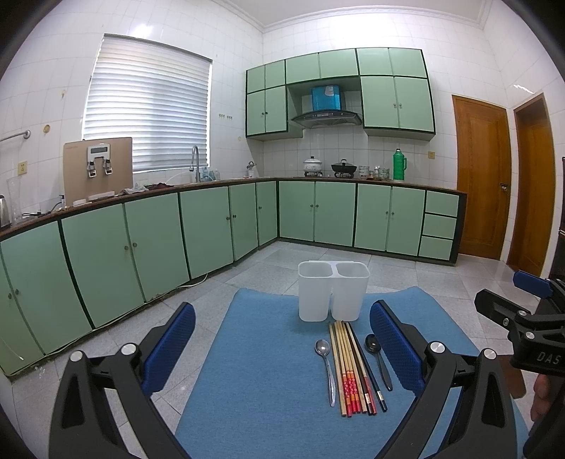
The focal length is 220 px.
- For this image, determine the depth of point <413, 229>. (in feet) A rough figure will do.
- 6 feet.
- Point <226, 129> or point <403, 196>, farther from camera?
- Point <226, 129>.
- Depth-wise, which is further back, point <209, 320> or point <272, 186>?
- Point <272, 186>.
